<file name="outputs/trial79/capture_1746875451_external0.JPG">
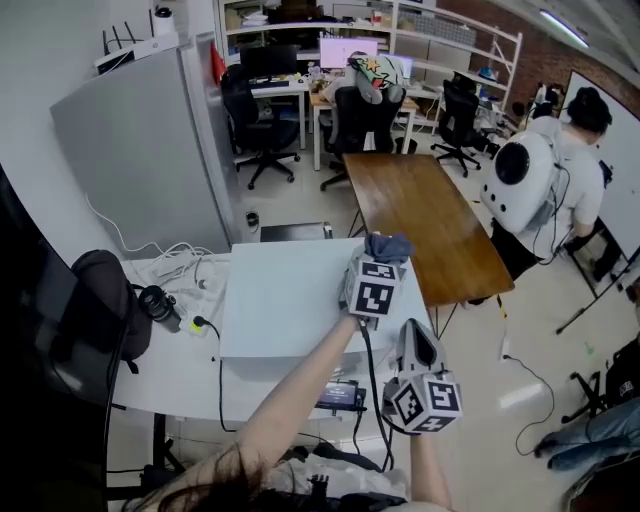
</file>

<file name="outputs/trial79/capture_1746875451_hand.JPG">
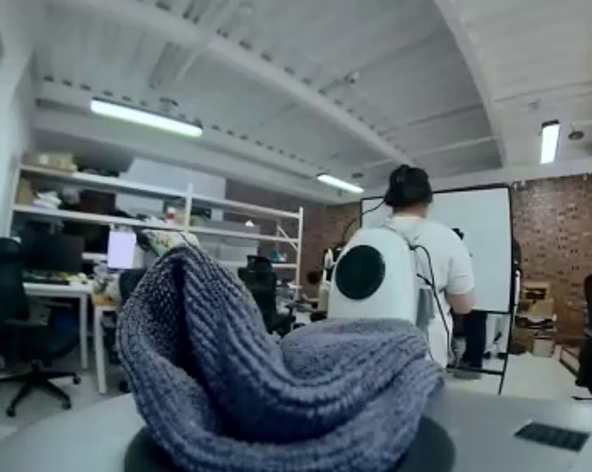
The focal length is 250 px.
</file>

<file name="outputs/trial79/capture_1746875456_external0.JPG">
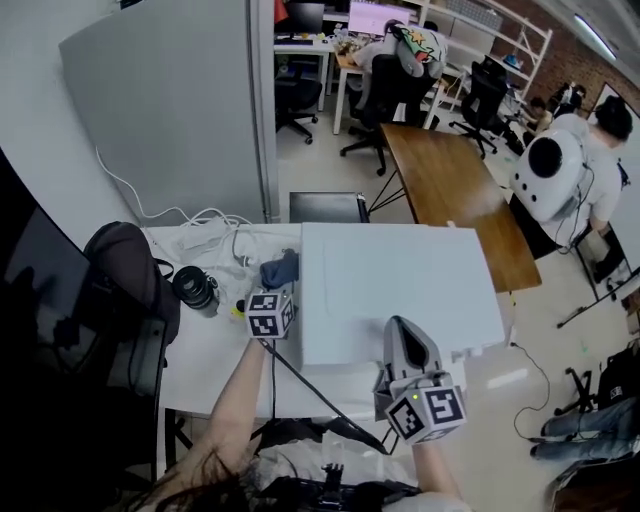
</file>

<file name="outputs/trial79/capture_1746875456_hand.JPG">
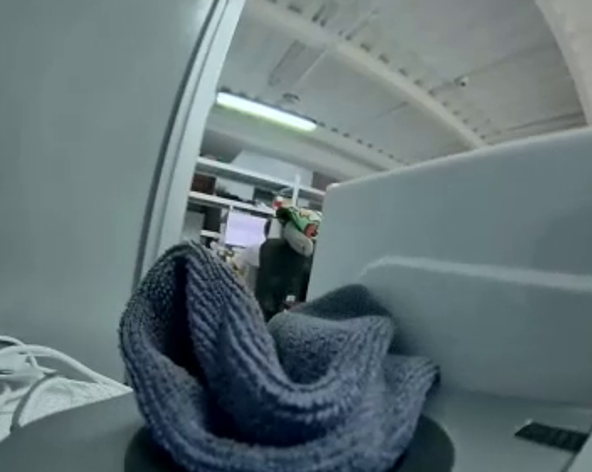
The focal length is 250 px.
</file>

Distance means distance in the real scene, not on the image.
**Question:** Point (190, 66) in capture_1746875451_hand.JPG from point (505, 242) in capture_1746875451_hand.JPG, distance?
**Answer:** Approximately 3.09 metres.

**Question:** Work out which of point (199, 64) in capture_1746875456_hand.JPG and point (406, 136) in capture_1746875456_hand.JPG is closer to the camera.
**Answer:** It looks like point (199, 64) in capture_1746875456_hand.JPG is nearer.

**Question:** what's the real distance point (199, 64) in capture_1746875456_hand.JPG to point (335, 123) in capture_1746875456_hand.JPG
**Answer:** ~3.57 metres

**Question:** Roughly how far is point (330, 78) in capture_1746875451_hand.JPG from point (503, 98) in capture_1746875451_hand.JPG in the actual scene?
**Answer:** Around 1.96 metres, point to point.

